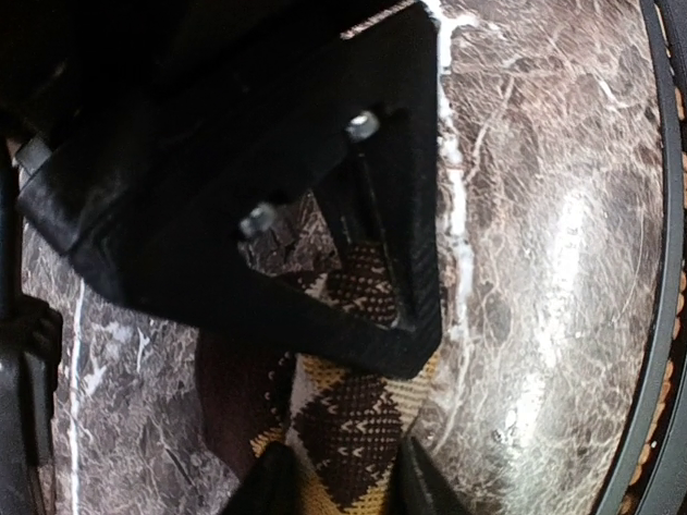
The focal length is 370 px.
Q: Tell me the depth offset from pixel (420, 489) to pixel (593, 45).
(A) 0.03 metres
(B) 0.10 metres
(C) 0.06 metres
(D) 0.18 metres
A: (C)
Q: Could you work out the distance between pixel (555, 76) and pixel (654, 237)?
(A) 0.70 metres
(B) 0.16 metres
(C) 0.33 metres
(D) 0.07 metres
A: (D)
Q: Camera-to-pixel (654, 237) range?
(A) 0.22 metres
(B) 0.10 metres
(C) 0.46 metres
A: (B)
